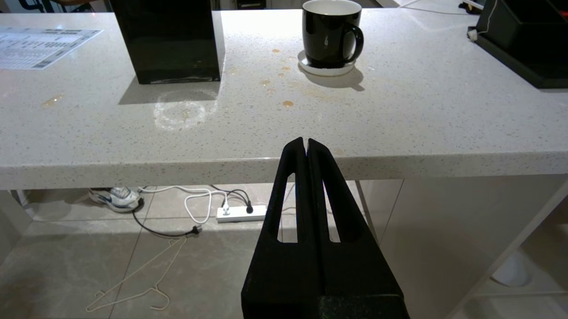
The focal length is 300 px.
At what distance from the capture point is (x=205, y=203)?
1423 millimetres

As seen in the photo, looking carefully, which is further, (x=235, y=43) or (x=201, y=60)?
(x=235, y=43)

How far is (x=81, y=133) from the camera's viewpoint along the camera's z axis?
38.7 cm

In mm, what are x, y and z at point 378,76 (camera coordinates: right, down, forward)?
(159, -141, 518)

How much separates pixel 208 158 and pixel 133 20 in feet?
0.791

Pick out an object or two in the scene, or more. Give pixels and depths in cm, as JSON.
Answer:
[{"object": "cup", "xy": [330, 30], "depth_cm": 46.6}]

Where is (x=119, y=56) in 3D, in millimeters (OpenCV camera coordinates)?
(-322, -200, 577)

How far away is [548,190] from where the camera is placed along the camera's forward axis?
1.398 ft

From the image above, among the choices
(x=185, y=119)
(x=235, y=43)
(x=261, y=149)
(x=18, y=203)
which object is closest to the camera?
(x=261, y=149)

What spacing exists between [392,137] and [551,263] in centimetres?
63.3

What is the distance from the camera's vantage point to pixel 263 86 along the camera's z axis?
48.8 centimetres

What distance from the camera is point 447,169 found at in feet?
1.246

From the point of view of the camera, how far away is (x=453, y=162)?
0.374 m

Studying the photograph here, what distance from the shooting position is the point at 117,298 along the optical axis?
3.564ft

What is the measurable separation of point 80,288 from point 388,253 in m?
1.158

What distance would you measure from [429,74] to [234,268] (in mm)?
987

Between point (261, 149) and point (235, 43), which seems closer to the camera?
point (261, 149)

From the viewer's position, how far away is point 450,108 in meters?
0.443
